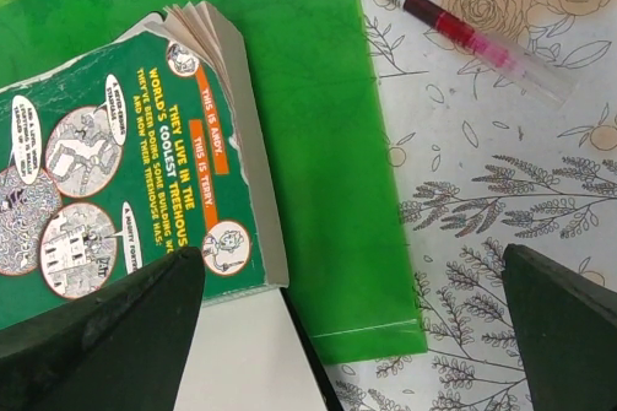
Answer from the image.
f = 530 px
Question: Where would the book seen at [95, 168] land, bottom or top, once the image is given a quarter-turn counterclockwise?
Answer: bottom

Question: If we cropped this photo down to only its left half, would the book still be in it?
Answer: yes

